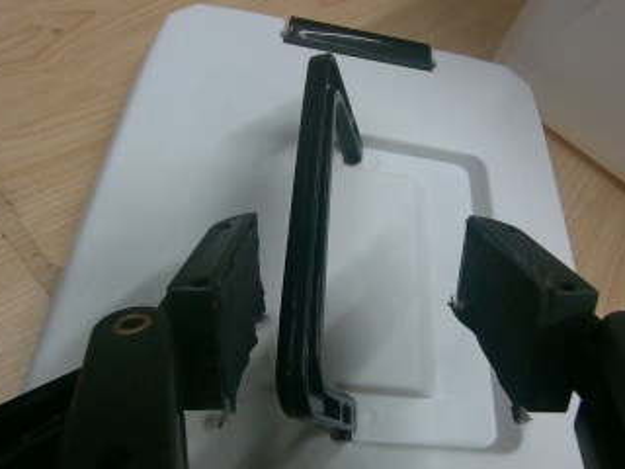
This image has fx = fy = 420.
**Can you tell if point (139, 387) is more than 100 millimetres away from the camera?**
Nope.

**Guess how far point (143, 235) is from the lens. A rough figure will do. Spell it out.**
One hundred thirty-five millimetres.

**In this picture, how far from the camera is point (186, 172)? A rough figure will do. Spell it out.**
One hundred forty-seven millimetres.

**I want to know how far point (235, 245) is from the camera. A rough figure will do. Spell it out.**
Eighty-six millimetres.

**Any idea how far point (139, 387) is from point (395, 198)? A rough figure will do. Spell it out.**
One hundred eighteen millimetres.

**Say how far point (143, 235) is from point (172, 272). A rough figure will do. Spell it out.**
Sixteen millimetres.

